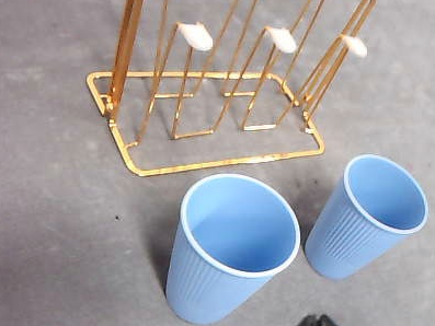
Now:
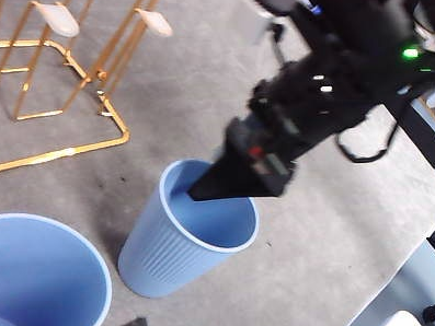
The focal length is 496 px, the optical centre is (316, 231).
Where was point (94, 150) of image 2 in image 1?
[296, 157]
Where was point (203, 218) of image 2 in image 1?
[378, 211]
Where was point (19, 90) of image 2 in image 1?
[246, 108]
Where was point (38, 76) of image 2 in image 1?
[261, 100]
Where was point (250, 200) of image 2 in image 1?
[422, 193]
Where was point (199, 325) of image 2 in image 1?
[367, 310]
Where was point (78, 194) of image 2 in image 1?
[280, 188]
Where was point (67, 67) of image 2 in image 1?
[282, 94]
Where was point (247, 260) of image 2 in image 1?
[415, 264]
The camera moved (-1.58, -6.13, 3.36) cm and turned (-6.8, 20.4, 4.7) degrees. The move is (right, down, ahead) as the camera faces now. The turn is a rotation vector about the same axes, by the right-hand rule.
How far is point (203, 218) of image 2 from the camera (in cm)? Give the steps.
Same point in image 1: (378, 211)
Lens distortion: small
Corrected for the turn = (378, 211) rotated by (6.8, -20.4, -4.7) degrees = (194, 152)
Parallax in y = 152 − 218 = -66 px
Pixels from centre = 152 − 231 = -79 px
Depth = (focal length × move down − pixels from centre × move ahead) ÷ parallax = (496 × (-6.13) − (-79) × 3.36) ÷ (-66) = (-3040.48 − (-265.44)) ÷ (-66) = -2775.04 ÷ (-66) = 42.0 cm
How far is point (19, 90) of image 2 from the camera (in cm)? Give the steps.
Same point in image 1: (246, 108)
Lens distortion: small
Corrected for the turn = (246, 108) rotated by (6.8, -20.4, -4.7) degrees = (25, 37)
Parallax in y = 37 − 90 = -53 px
Pixels from centre = 37 − 231 = -194 px
Depth = (focal length × move down − pixels from centre × move ahead) ÷ parallax = (496 × (-6.13) − (-194) × 3.36) ÷ (-53) = (-3040.48 − (-651.84)) ÷ (-53) = -2388.64 ÷ (-53) = 45.1 cm
